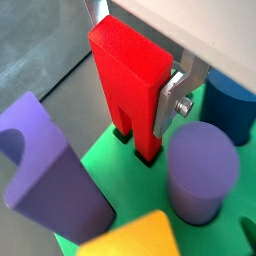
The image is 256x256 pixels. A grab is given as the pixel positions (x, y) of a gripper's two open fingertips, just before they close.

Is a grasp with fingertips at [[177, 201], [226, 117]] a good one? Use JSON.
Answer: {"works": false, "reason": "blocked"}

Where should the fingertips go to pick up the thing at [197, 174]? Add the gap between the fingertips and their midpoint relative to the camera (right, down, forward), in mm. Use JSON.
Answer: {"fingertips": [[157, 160], [241, 201]], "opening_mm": 71, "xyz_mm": [62, 34, 139]}

